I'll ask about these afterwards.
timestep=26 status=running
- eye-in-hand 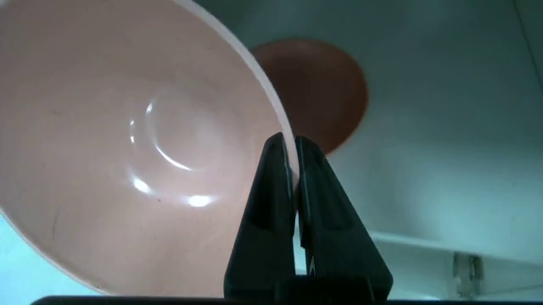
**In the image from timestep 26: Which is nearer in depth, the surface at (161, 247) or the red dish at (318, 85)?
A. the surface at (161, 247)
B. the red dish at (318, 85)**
A.

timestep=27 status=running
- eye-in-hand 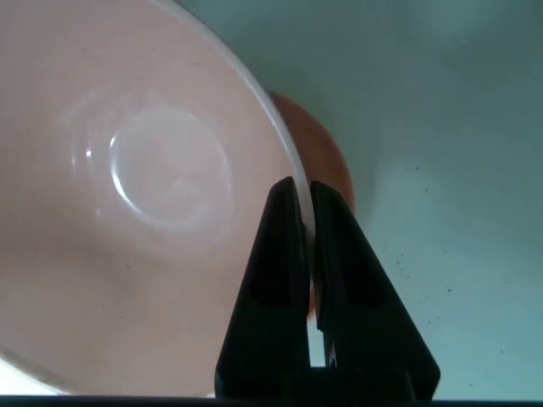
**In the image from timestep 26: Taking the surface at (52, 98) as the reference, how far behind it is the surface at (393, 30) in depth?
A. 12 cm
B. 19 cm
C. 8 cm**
B.

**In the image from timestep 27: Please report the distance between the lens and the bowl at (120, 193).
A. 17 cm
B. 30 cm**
A.

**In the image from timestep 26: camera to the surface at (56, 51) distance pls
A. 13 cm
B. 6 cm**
A.

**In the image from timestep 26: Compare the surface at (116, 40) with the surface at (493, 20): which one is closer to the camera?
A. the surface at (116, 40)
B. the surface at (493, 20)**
A.

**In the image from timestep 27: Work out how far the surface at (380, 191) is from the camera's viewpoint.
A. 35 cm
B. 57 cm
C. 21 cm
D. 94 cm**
C.

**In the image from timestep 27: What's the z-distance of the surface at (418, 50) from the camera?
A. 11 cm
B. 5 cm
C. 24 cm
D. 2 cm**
C.

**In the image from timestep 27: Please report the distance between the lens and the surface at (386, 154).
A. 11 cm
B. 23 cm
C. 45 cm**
B.

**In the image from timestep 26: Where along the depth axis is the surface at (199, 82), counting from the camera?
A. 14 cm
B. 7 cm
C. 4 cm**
A.

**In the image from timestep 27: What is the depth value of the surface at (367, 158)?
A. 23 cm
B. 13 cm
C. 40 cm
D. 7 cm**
A.

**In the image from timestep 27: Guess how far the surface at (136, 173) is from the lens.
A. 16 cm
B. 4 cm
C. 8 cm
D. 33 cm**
A.

